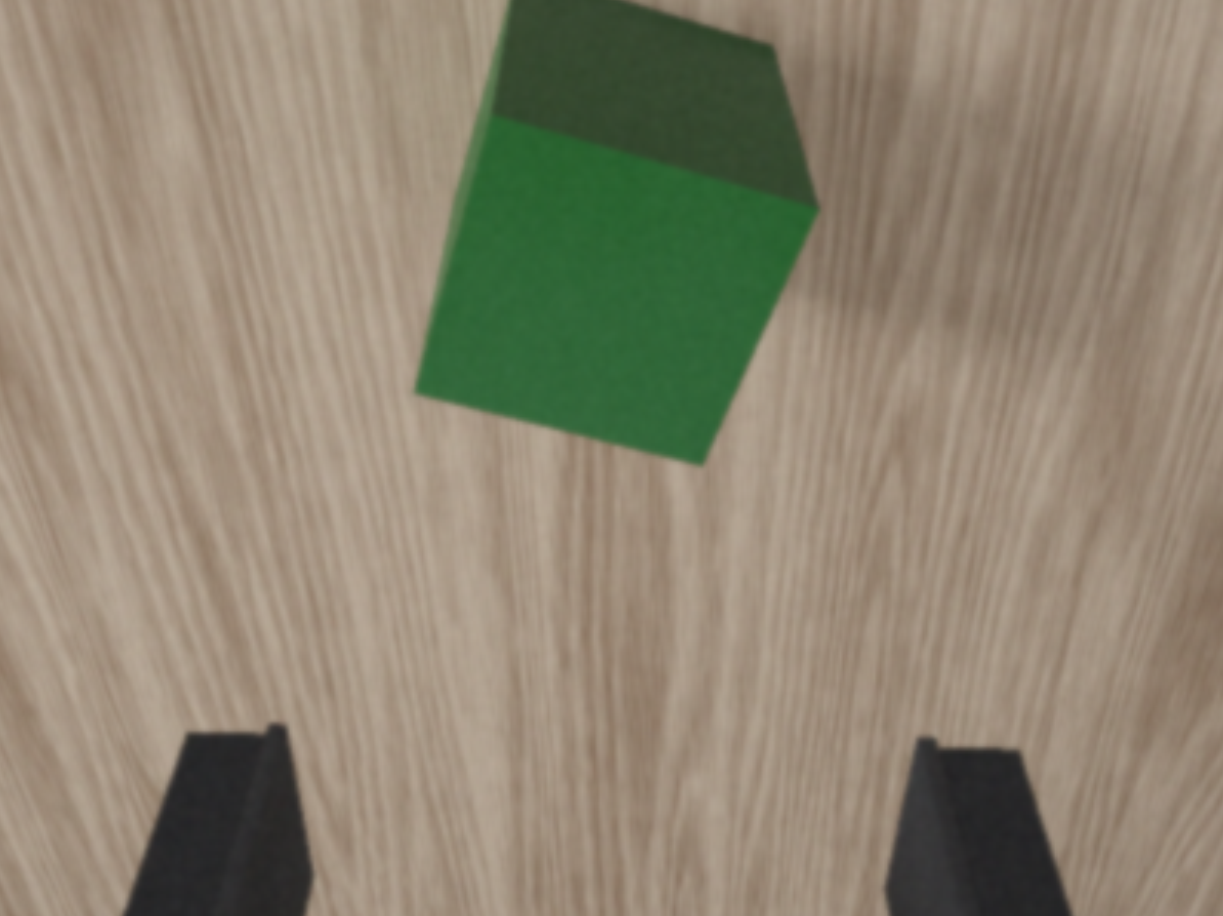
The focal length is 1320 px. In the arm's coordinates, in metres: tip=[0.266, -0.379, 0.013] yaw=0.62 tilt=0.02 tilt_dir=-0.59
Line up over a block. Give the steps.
Block: at (616, 222)
Spot straight below the gripper: (602, 277)
Error right in the picture ≈ 0.001 m
Error up in the picture ≈ 0.034 m
Picture right, in the arm's axes = (cos(yaw), sin(yaw)) = (cos(0.62), sin(0.62)) = (0.814, 0.581)
Picture up, in the arm's axes = (-sin(yaw), cos(yaw)) = (-0.581, 0.814)
Move = error right × picture right + error up × picture up = 0.001 × (0.814, 0.581) + 0.034 × (-0.581, 0.814) = (-0.019, 0.028) m
New position = tip + move = (0.266, -0.379) + (-0.019, 0.028) = (0.247, -0.351) m
Length of the move = √((-0.019)² + 0.028²) = 0.034 m
Lined up to begin with (within 0.02 m)? 0.034 ≥ 0.02, so no
